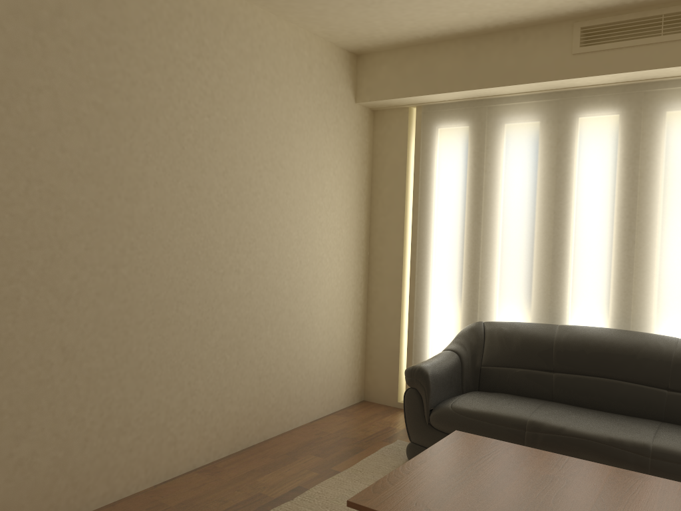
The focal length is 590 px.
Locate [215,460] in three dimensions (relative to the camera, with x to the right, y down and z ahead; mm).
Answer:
(-815, 1334, 3835)

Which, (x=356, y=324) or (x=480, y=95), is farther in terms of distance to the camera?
(x=356, y=324)

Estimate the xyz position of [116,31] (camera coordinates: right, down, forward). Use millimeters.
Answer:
(-1174, -1171, 3085)

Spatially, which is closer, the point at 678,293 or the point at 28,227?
the point at 28,227

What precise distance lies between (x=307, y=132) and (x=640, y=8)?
236 centimetres

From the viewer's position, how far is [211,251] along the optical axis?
3.72 m

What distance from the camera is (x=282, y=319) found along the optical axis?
4.33m

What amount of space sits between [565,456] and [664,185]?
213 centimetres

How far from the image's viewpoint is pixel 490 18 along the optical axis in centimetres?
403

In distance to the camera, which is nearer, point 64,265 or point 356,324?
point 64,265

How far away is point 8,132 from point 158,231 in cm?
94

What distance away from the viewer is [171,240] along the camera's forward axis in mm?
3450

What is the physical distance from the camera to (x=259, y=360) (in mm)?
4142

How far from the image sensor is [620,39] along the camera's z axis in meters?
3.82

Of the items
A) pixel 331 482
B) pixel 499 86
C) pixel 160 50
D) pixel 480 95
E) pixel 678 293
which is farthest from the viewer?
pixel 480 95

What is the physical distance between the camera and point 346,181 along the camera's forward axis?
16.2 feet

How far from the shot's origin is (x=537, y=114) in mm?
4408

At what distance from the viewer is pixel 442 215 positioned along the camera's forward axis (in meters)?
4.85

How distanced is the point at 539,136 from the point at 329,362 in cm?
241

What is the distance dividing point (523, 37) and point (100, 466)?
385cm

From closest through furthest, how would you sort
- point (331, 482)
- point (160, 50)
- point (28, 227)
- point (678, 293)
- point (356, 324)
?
point (28, 227)
point (160, 50)
point (331, 482)
point (678, 293)
point (356, 324)

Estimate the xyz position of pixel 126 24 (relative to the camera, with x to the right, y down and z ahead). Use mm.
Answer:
(-1139, -1224, 3133)

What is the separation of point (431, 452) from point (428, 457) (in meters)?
0.06
